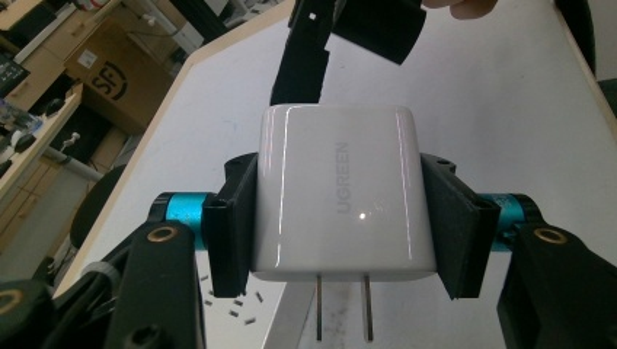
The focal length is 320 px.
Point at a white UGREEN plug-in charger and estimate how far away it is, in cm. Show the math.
Position in the image: (344, 229)
Endpoints: (258, 192), (424, 192)
Span in pixels = 424 - 258 = 166 px
Real span ≈ 4.5 cm
Distance = focal length * real span / span in pixels = 320 * 4.5 / 166 = 8.7 cm
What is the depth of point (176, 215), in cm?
7.7
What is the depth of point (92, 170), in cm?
160.7
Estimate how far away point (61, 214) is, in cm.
153.9
